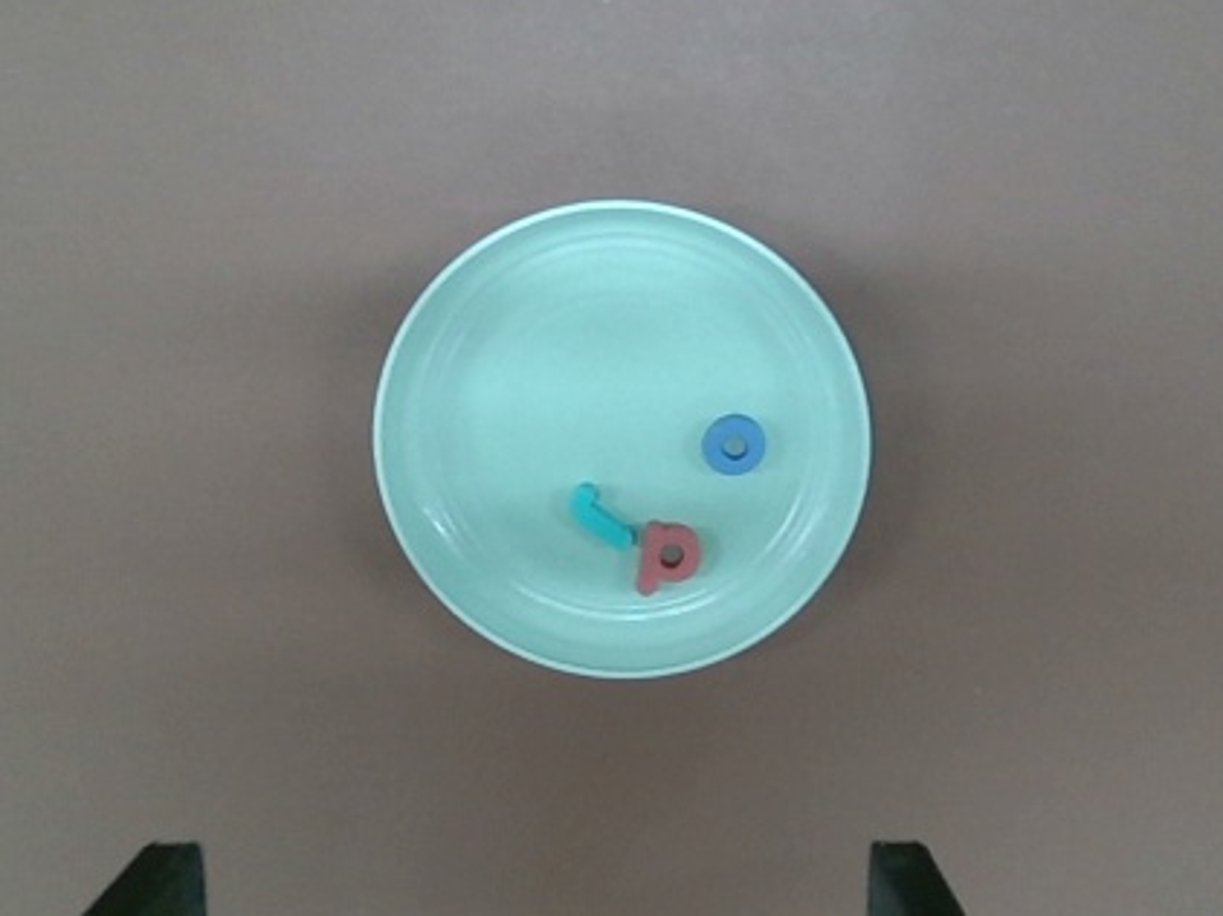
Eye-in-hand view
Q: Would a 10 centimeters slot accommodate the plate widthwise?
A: no
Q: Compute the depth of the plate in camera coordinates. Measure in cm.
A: 46.2 centimeters
